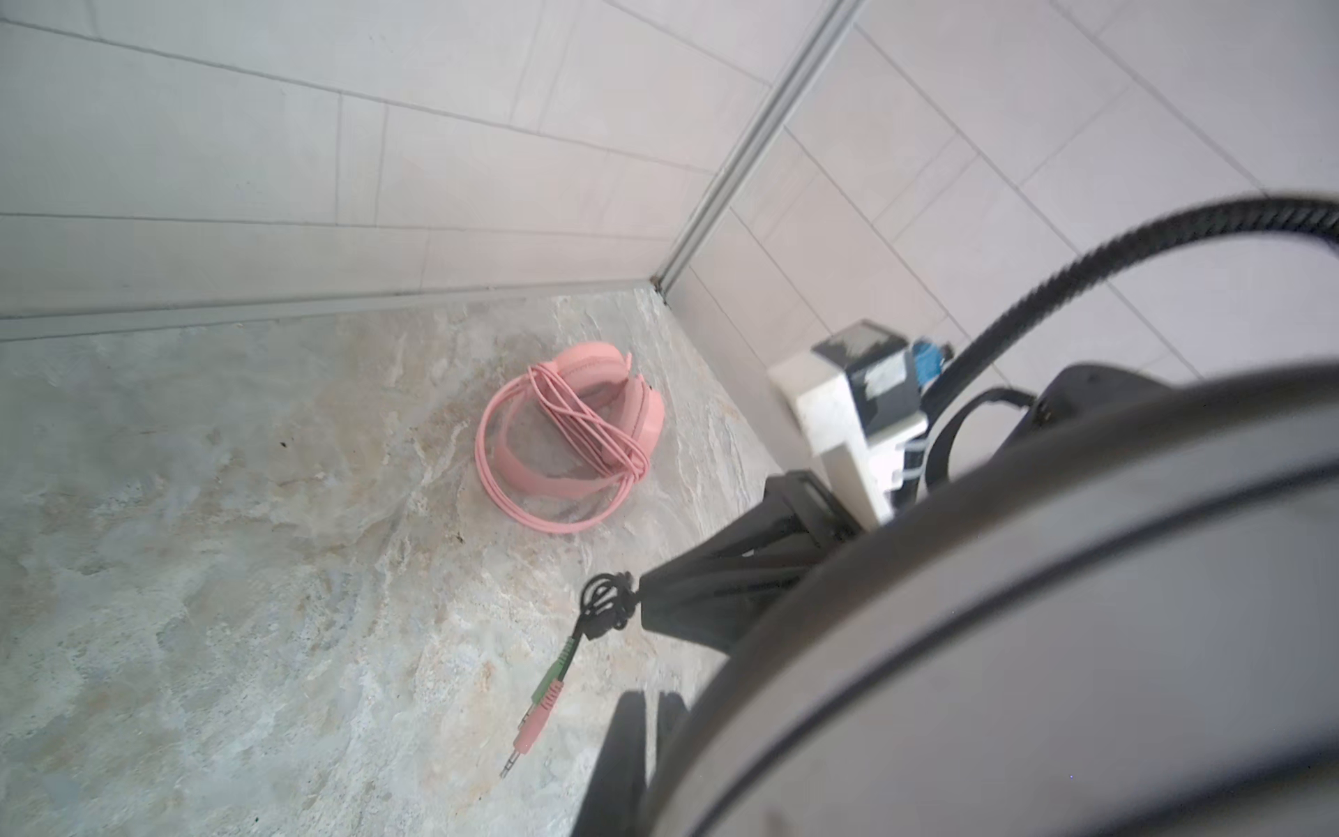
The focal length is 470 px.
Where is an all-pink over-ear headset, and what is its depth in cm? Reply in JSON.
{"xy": [583, 381], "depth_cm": 53.4}
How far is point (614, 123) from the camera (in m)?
0.57
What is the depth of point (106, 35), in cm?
29.4
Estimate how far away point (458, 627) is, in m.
0.41
